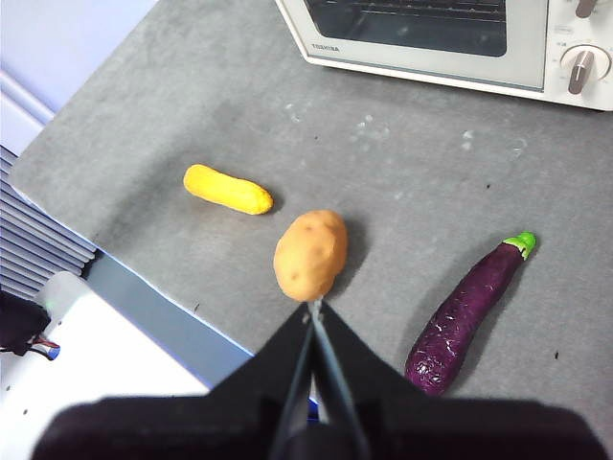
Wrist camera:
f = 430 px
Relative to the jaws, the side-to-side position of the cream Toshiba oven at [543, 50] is 0.193 meters right.
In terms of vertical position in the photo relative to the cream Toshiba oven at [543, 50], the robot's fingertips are further down.
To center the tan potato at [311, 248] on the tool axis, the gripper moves 0.002 meters left and 0.087 meters down.
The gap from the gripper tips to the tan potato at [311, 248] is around 0.258 meters.
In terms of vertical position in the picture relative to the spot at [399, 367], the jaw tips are further up.
